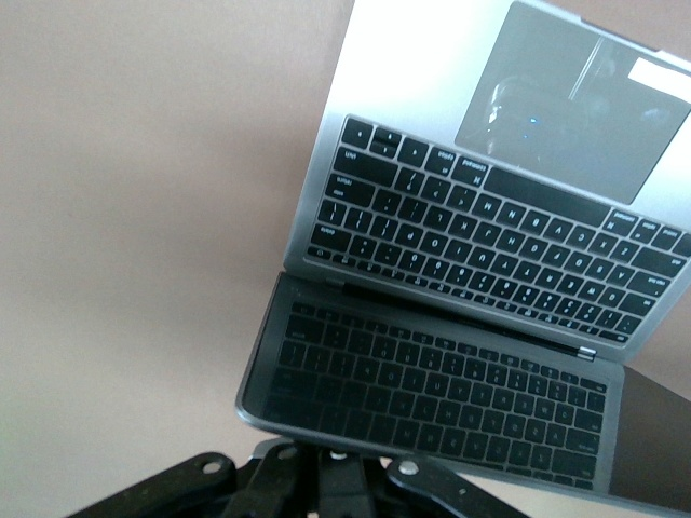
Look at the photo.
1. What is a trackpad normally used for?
It is used to move the pointer and click on things on the screen.
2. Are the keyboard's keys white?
No, the keys are black with light markings.
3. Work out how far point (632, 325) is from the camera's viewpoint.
0.334 m
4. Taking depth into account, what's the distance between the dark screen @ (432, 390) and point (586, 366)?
0.156 m
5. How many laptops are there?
Just one.
